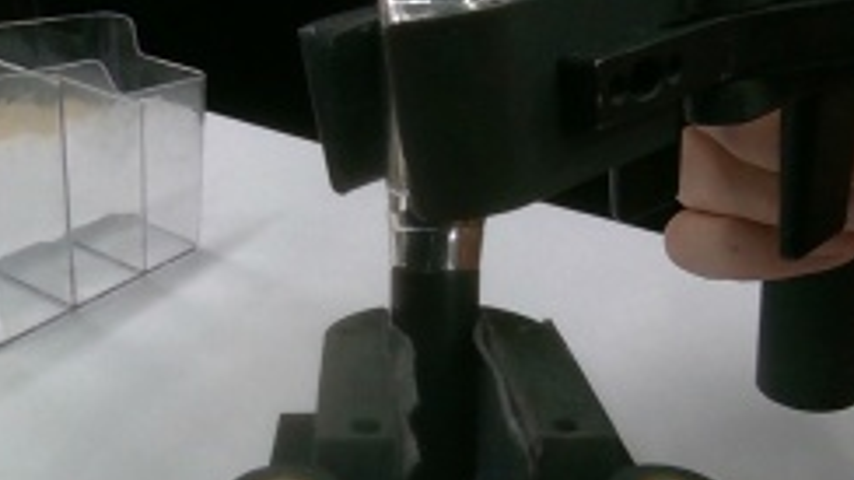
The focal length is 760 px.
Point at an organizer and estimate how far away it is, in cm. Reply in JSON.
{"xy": [29, 127], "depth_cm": 25.8}
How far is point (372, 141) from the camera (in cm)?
9.9
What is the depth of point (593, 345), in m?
0.348
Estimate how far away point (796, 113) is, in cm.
11.0
